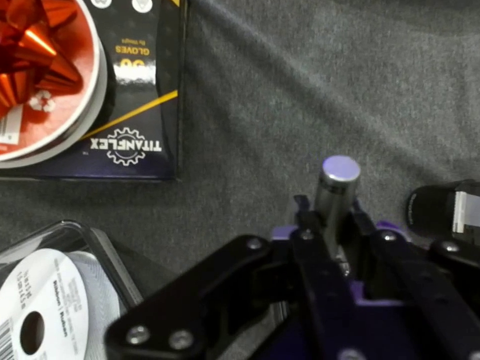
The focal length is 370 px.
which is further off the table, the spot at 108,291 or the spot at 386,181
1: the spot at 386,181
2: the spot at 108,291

2

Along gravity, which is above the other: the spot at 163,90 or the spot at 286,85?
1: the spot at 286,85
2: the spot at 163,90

2

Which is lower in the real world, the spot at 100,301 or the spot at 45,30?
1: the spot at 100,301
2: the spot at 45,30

1

